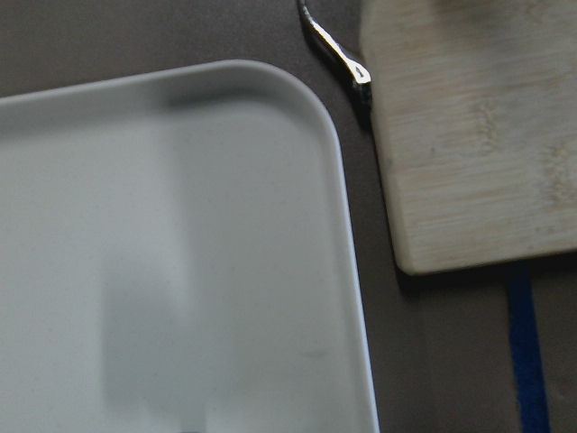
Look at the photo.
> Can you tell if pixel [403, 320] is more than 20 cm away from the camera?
No.
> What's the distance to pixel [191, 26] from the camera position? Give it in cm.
Approx. 15.4 cm.
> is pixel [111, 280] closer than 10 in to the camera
Yes.
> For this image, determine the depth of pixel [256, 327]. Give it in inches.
Approx. 6.0 in.
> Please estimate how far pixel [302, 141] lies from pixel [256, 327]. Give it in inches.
Approx. 2.7 in.
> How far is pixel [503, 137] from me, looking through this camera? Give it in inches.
Approx. 5.2 in.
